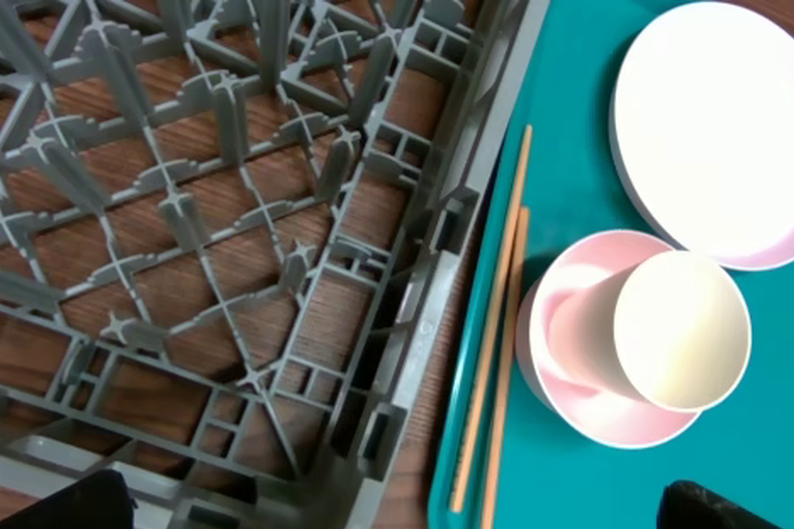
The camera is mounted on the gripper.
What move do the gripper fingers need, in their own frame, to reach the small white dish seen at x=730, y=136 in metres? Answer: Right: 0.234 meters / up: 0.011 meters / forward: 0.327 meters
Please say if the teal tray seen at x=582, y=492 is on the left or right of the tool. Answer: Right
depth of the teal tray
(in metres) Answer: Roughly 0.335 meters
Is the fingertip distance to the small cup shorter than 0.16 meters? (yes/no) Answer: No
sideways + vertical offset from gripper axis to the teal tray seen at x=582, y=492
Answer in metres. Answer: Right: 0.114 meters / down: 0.177 meters
